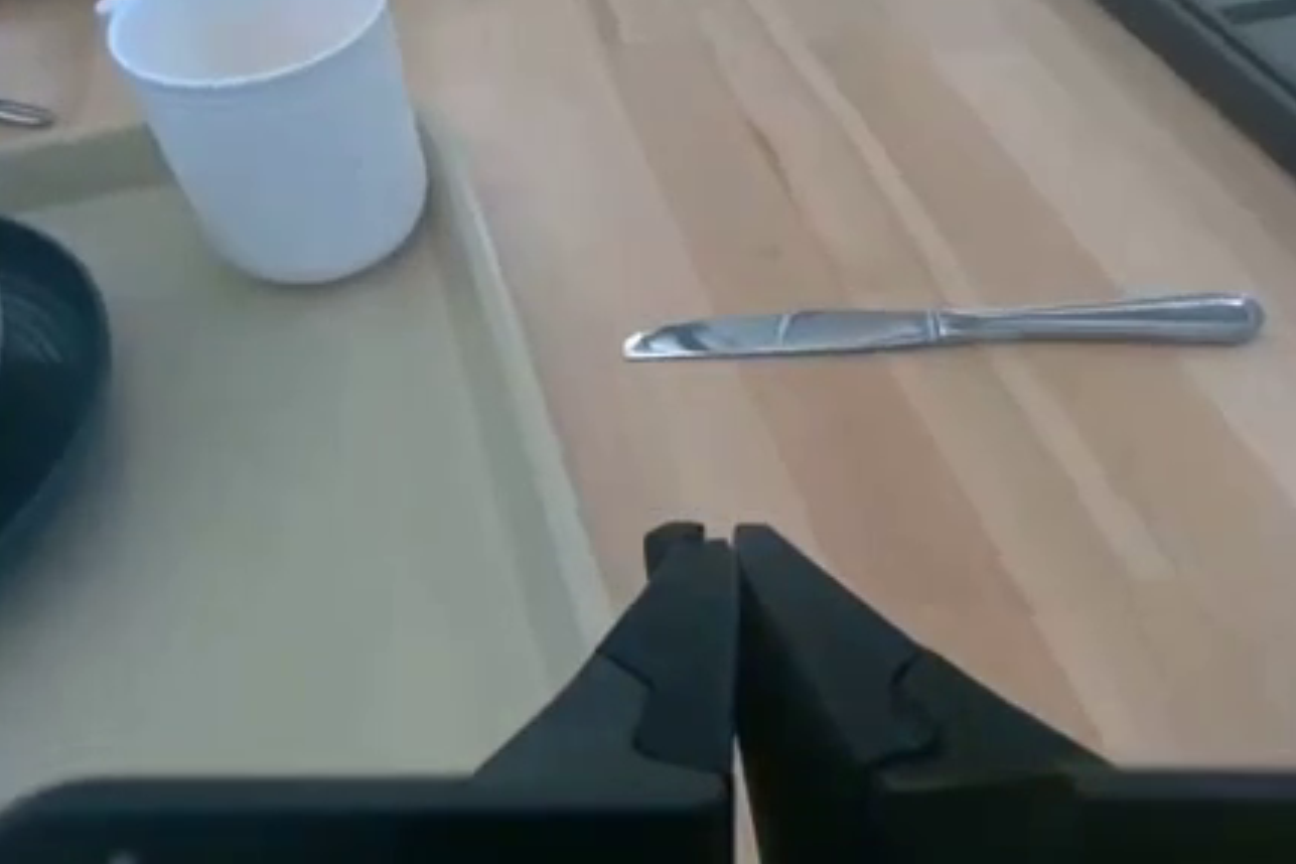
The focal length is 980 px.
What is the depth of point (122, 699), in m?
0.260
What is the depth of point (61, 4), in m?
0.495
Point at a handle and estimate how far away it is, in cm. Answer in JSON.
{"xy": [1176, 318], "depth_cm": 33.5}
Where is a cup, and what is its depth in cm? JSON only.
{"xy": [252, 34], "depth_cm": 33.7}
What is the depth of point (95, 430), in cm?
31.8
